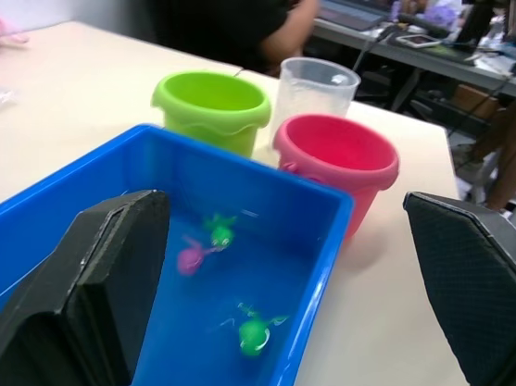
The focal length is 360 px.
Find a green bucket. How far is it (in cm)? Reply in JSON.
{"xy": [214, 119], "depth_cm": 31.7}
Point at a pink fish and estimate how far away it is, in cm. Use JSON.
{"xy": [191, 256], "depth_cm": 28.6}
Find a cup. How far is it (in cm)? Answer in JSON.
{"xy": [331, 150], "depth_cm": 38.4}
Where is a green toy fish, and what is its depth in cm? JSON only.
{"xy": [222, 235], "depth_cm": 30.5}
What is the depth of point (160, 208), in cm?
9.2
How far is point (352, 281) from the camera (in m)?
0.316
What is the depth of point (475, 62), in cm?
106.6
